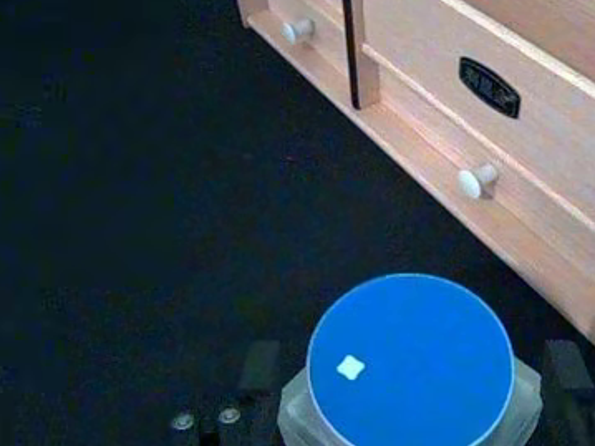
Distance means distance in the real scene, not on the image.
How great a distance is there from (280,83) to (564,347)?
0.231 meters

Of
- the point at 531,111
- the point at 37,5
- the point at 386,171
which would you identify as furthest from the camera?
the point at 37,5

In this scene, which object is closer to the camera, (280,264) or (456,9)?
(456,9)

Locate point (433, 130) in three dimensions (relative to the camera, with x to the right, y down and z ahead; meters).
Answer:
(0.059, -0.040, 0.277)

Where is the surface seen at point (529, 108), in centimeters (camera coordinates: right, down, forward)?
(7.6, -3.7, 20.3)

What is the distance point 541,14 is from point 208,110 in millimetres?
171

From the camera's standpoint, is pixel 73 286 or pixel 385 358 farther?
pixel 73 286

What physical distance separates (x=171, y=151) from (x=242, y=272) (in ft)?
0.276

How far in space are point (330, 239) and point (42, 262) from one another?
119mm

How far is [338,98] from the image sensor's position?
32.1 cm

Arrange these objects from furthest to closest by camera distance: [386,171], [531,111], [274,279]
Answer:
[386,171] > [274,279] > [531,111]

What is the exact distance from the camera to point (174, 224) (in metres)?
0.290

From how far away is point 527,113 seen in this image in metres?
0.205

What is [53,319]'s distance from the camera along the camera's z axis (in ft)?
0.877

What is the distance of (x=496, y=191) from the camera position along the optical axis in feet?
0.839

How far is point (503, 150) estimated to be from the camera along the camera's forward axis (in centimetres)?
22.8

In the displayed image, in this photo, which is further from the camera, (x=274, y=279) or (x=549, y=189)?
(x=274, y=279)

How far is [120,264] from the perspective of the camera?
0.280 m

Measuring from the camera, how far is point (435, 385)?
14.7 centimetres

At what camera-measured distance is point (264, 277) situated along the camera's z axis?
0.266m

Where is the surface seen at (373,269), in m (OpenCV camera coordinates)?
(0.031, 0.018, 0.261)

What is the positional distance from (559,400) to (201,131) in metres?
0.228
